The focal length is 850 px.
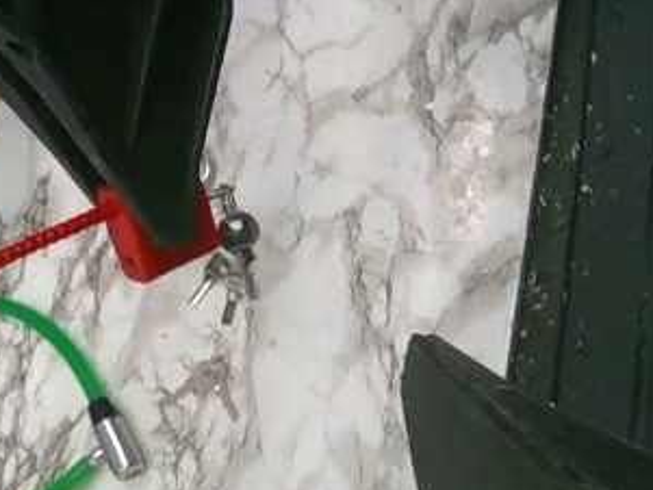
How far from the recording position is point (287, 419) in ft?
1.798

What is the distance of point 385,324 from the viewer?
0.549 meters

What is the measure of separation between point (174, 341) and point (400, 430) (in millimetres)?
171

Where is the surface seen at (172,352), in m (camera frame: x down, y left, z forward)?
(0.076, 0.109, 0.589)

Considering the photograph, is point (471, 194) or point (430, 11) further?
point (430, 11)

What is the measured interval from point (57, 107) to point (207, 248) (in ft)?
0.230

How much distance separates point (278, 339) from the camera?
0.568 meters

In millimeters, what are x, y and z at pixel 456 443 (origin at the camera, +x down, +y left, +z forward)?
(24, -16, 106)

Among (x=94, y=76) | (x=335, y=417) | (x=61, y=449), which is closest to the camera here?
(x=94, y=76)

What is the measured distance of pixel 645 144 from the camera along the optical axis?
21.12 inches

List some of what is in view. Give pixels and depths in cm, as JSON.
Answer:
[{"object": "short silver ferrule", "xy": [120, 439], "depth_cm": 56.0}, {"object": "key", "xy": [222, 274], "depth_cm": 59.5}]

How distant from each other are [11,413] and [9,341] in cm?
5.7

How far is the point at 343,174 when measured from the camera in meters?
0.591

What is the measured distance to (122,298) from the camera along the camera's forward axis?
616 millimetres

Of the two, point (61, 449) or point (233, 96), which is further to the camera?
point (233, 96)

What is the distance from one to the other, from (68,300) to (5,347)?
0.212ft

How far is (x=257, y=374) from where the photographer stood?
0.564m

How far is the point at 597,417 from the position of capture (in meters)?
0.497
